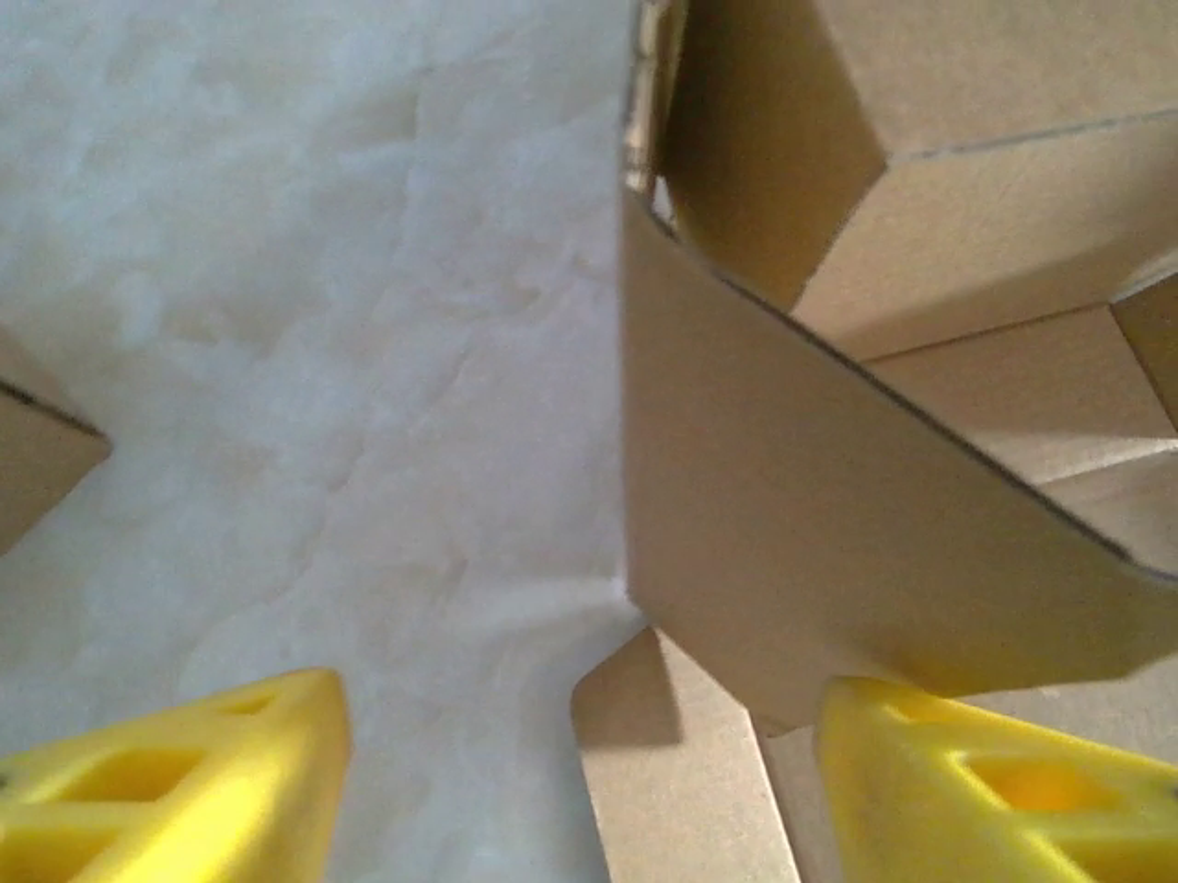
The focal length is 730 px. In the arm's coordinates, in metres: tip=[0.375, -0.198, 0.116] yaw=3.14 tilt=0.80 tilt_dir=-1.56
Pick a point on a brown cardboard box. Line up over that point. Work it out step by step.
Brown cardboard box: pixel (50, 446)
Where the gripper would land: (588, 710)
Error right in the picture ≈ -0.146 m
Error up in the picture ≈ 0.067 m
Picture right, in the arm's axes = (cos(yaw), sin(yaw)) = (cos(3.14), sin(3.14)) = (-1.000, 0.002)
Picture up, in the arm's axes = (-sin(yaw), cos(yaw)) = (-0.002, -1.000)
Move = error right · picture right + error up · picture up = -0.146 · (-1.000, 0.002) + 0.067 · (-0.002, -1.000) = (0.146, -0.067) m
Goal = tip + move = (0.375, -0.198) + (0.146, -0.067) = (0.521, -0.265) m
Distance to move = √(0.146² + (-0.067)²) = 0.161 m
Lined up before the move (within 0.02 m)? 0.161 ≥ 0.02, so no
